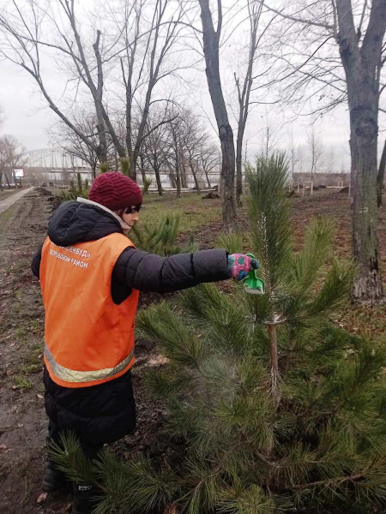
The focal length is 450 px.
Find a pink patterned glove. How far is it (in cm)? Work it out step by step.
Location: (241, 265)
Edge pixels: (228, 268), (258, 263)
Size in the image = √((258 − 228)² + (268 − 263)²) = 30 px
True size ≈ 12.7 cm
Distance = focal length × true size / size in the image = 450 × 12.7 / 30 = 190.5 cm
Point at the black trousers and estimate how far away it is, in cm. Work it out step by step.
Location: (84, 444)
Edge pixels: (48, 430), (98, 452)
Size in the image = √((98 − 48)² + (452 − 430)²) = 55 px
True size ≈ 29.0 cm
Distance = focal length × true size / size in the image = 450 × 29.0 / 55 = 237.3 cm
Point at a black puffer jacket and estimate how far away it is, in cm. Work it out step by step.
Location: (128, 275)
Edge pixels: (88, 441), (117, 222)
Size in the image = √((117 − 88)² + (441 − 222)²) = 221 px
True size ≈ 107.6 cm
Distance = focal length × true size / size in the image = 450 × 107.6 / 221 = 219.1 cm
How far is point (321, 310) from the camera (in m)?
2.070
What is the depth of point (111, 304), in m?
2.118
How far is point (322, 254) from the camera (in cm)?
206.2
